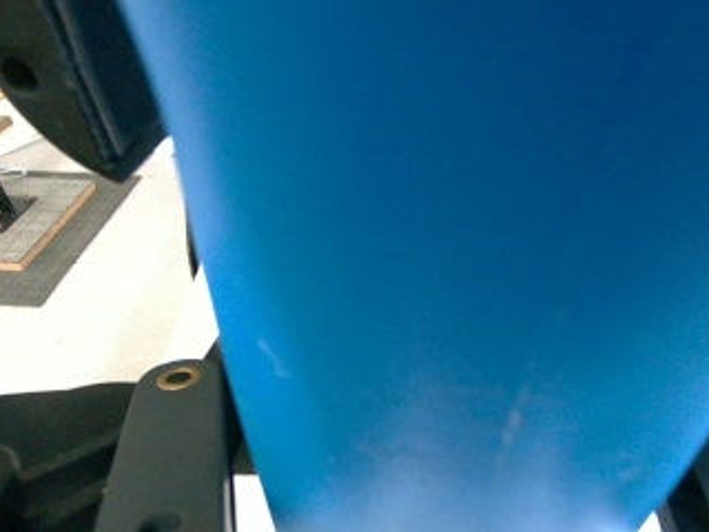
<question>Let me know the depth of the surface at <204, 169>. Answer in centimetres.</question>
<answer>4.5</answer>
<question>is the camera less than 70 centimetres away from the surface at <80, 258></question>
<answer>nope</answer>
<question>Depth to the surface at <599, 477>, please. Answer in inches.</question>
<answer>2.4</answer>
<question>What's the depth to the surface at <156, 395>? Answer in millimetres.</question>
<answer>78</answer>
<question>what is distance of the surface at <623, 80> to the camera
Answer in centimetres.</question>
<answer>3.3</answer>
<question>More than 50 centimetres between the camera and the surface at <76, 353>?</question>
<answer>yep</answer>
